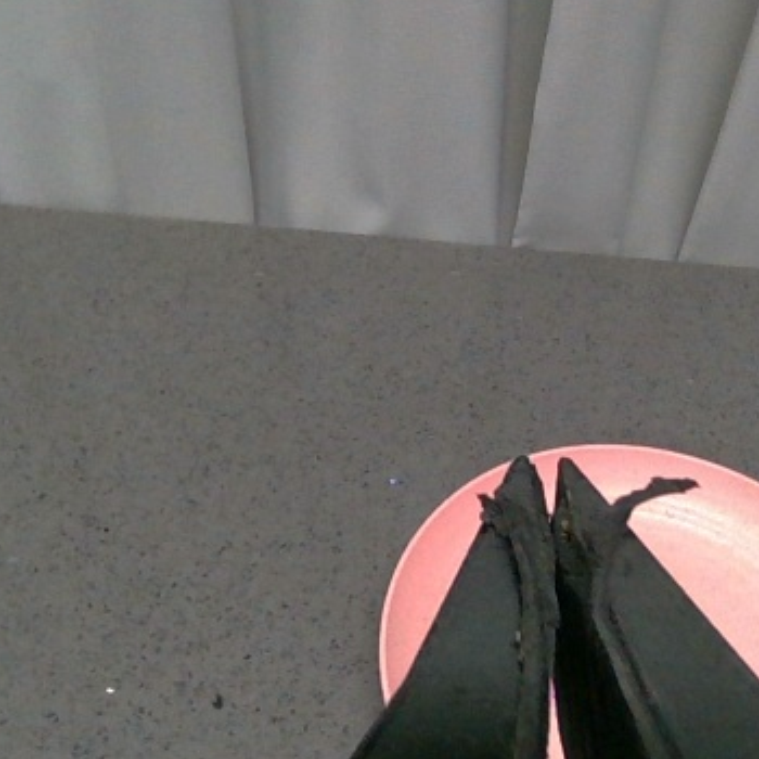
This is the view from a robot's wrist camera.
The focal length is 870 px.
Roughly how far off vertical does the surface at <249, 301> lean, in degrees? 90
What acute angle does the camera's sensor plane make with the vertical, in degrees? 39
